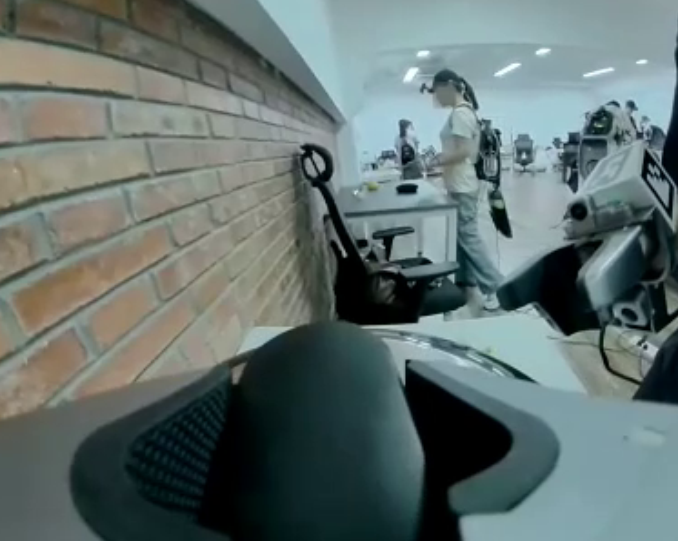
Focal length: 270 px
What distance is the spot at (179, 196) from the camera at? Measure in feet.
~1.3 feet

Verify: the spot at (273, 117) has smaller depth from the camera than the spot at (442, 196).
Yes

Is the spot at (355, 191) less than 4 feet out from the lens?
No

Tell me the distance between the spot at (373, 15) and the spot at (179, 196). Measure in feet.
~9.9 feet

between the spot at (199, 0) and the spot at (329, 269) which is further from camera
The spot at (329, 269)

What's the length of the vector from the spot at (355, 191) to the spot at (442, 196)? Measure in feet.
~2.5 feet

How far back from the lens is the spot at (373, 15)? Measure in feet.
~6.7 feet

